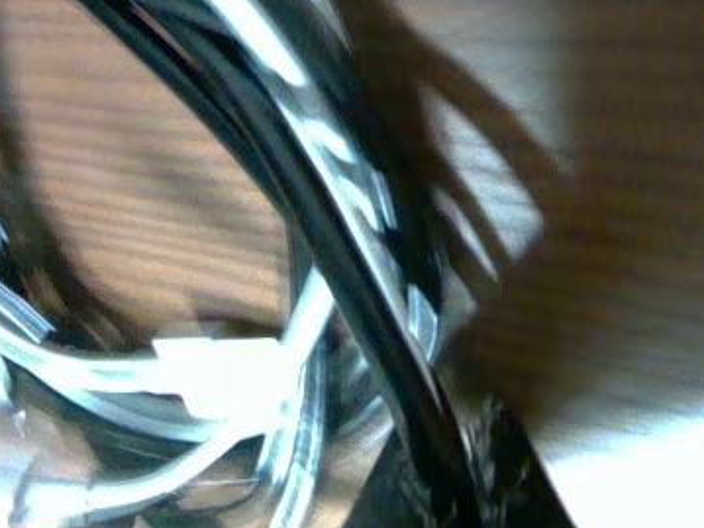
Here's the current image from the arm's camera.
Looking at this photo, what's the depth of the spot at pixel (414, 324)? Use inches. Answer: about 3.6 inches
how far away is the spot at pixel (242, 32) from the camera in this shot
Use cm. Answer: about 8.1 centimetres
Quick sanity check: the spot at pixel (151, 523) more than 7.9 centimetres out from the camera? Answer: yep
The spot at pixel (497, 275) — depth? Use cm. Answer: about 8.4 centimetres
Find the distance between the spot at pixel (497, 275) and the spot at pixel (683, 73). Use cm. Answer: about 3.5 centimetres
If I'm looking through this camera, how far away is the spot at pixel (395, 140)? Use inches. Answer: about 3.2 inches
